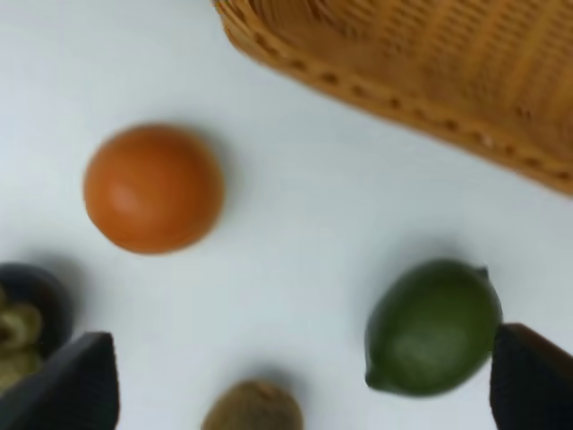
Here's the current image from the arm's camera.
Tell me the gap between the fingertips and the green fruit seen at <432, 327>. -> 14.0 centimeters.
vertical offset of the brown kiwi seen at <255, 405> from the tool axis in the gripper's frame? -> 11.4 centimeters down.
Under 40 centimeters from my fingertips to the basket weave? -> Yes.
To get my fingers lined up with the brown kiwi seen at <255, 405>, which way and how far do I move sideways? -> 2.0 centimeters left.
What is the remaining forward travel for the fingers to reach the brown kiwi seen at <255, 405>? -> 11.5 centimeters.
